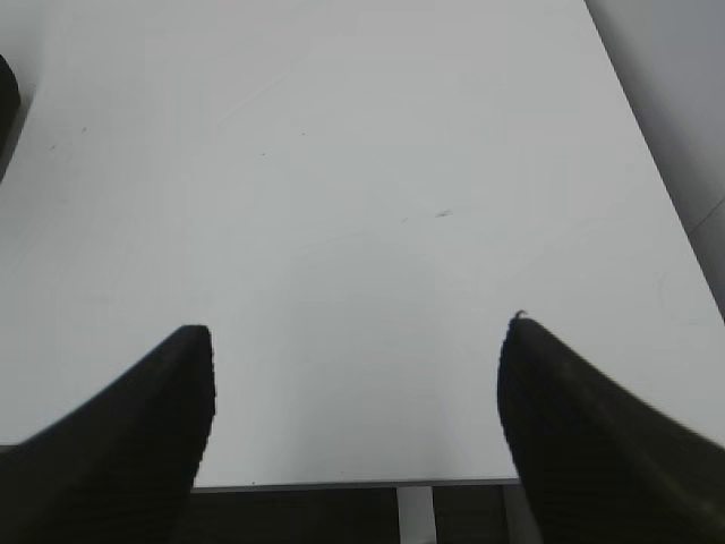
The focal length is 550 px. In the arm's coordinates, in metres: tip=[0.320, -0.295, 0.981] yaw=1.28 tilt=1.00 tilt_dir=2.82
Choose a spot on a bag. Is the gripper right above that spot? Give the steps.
Bag: at (6, 113)
Going straight down, the gripper lands at: (335, 517)
Gap right in the picture ≈ -0.241 m
Gap up in the picture ≈ 0.265 m
Picture right, in the arm's axes = (cos(yaw), sin(yaw)) = (cos(1.28), sin(1.28)) = (0.287, 0.958)
Picture up, in the arm's axes = (-sin(yaw), cos(yaw)) = (-0.958, 0.287)
Move = gap right × picture right + gap up × picture up = -0.241 × (0.287, 0.958) + 0.265 × (-0.958, 0.287) = (-0.323, -0.155) m
Goal = tip + move = (0.320, -0.295) + (-0.323, -0.155) = (-0.003, -0.450) m
Length of the move = √((-0.323)² + (-0.155)²) = 0.358 m
Lined up (within 0.02 m)? 0.358 ≥ 0.02, so no
